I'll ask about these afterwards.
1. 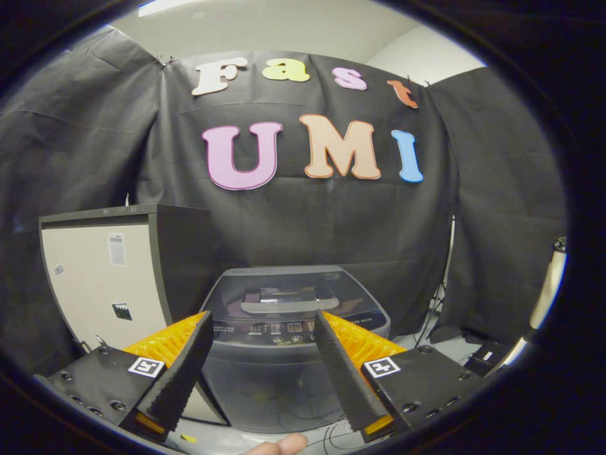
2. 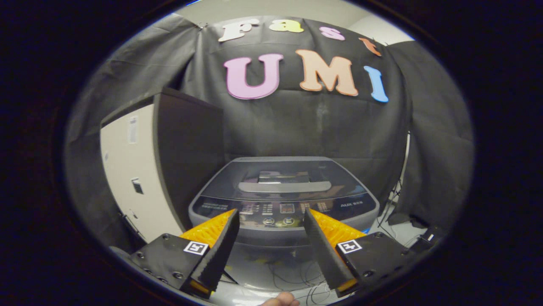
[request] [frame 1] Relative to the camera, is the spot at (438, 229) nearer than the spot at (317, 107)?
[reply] no
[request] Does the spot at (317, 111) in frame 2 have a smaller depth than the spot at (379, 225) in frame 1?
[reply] yes
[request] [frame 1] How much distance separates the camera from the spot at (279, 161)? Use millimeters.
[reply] 666mm
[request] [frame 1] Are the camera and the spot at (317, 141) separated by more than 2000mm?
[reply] no
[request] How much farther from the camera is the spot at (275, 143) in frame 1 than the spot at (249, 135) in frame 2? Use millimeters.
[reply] 131mm
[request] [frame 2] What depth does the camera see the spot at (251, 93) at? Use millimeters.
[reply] 487mm
